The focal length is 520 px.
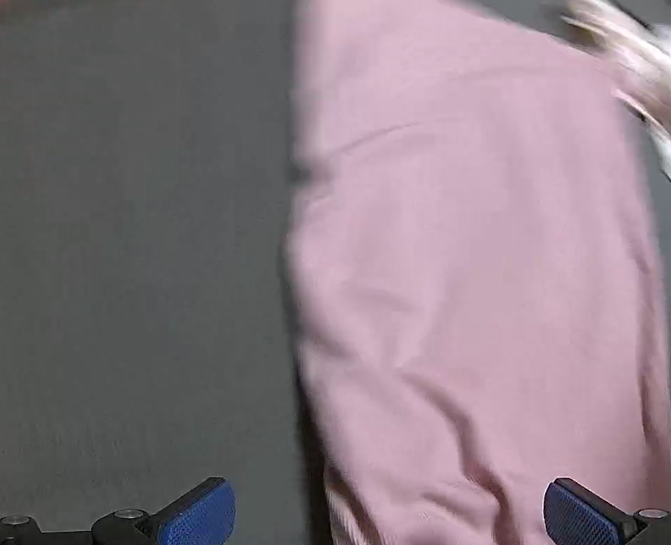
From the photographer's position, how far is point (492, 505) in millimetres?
235

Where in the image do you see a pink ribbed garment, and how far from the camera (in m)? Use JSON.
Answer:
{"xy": [475, 266], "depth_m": 0.310}

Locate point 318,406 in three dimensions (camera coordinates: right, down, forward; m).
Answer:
(-0.009, 0.064, 0.243)

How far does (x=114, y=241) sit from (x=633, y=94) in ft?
1.587

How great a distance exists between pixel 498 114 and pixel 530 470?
0.901 feet

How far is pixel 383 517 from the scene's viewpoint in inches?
8.55

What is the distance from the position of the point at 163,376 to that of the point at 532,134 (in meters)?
0.328

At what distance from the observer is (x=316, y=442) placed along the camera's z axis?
0.795 feet

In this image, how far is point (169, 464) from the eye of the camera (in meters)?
0.221

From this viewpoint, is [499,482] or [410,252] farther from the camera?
[410,252]

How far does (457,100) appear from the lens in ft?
1.246

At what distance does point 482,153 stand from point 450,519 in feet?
0.829

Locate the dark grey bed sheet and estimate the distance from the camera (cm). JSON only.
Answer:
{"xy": [65, 266], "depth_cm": 25.4}

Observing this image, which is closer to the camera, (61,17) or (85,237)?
(85,237)

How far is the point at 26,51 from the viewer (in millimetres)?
314

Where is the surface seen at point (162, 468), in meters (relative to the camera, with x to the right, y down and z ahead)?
(-0.083, 0.088, 0.219)

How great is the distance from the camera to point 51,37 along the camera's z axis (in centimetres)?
32.4

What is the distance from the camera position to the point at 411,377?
0.855 ft

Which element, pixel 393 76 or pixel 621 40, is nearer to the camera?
pixel 393 76
